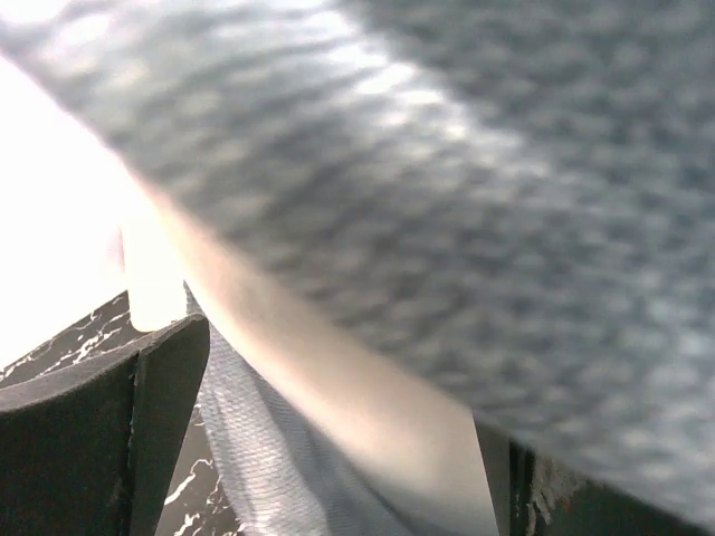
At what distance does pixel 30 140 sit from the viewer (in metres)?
0.572

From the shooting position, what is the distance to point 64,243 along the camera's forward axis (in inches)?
26.22

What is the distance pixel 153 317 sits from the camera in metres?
0.673

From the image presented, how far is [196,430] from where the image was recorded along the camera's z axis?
58.0cm

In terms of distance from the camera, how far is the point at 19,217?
60.2cm

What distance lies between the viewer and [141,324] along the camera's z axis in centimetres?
66.8

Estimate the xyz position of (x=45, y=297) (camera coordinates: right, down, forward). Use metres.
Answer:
(-0.487, 0.040, 0.677)

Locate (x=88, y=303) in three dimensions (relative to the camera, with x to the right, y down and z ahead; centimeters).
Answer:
(-45.3, 5.2, 73.3)

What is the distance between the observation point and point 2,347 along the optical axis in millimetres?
657

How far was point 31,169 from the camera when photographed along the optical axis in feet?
1.930

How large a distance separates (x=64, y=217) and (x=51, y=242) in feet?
0.141

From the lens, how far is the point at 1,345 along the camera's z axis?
655 mm

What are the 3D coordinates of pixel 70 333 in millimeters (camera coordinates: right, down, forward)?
(-456, 97, 691)

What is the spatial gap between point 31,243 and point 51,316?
13.3cm
